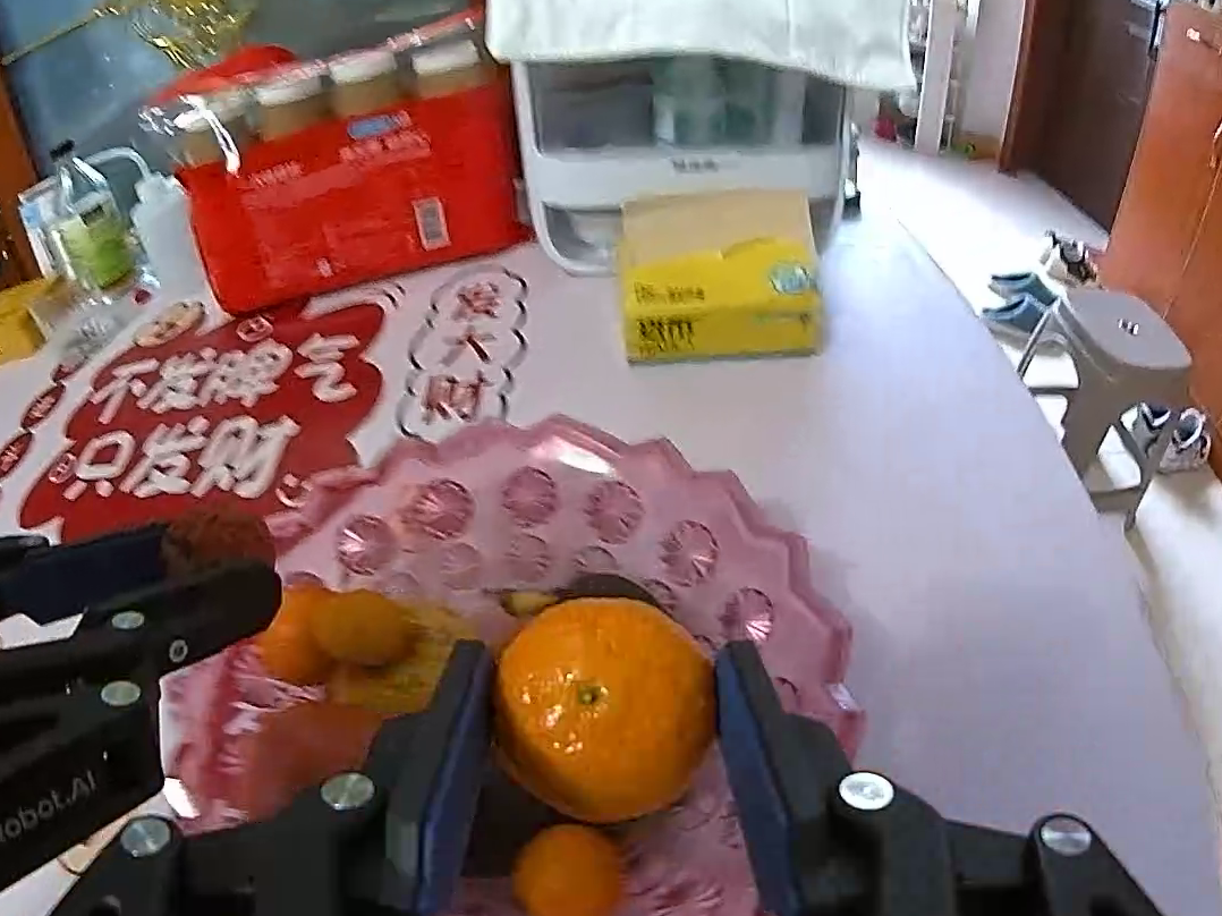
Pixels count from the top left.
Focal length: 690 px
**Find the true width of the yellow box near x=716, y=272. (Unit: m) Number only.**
0.132

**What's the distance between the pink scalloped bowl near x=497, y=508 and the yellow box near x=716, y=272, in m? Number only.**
0.221

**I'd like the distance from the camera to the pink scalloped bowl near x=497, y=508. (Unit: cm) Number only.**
33.6

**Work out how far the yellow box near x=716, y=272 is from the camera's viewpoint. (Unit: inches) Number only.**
17.2

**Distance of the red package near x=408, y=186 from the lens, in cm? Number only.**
51.5

